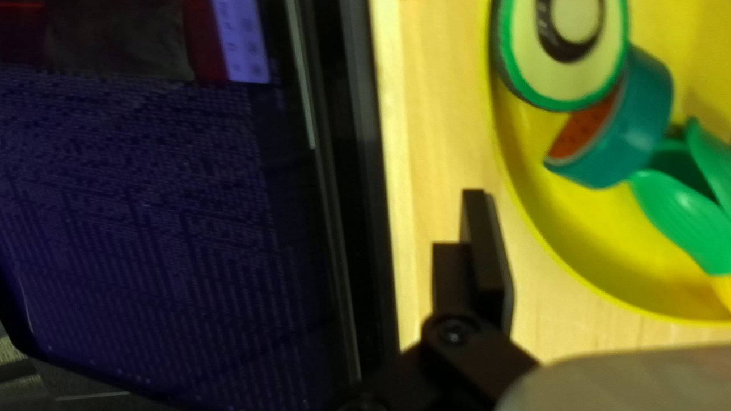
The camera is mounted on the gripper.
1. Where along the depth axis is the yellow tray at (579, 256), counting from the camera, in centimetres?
Around 23.0 centimeters.
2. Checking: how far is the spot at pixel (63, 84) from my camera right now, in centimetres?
Around 23.1 centimeters.
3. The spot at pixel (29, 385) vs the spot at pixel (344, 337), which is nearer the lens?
The spot at pixel (344, 337).
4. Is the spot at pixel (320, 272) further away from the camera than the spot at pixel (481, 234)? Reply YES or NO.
YES.
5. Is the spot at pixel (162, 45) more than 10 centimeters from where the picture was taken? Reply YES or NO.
YES.
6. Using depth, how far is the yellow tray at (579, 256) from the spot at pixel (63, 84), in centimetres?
Around 20.4 centimeters.
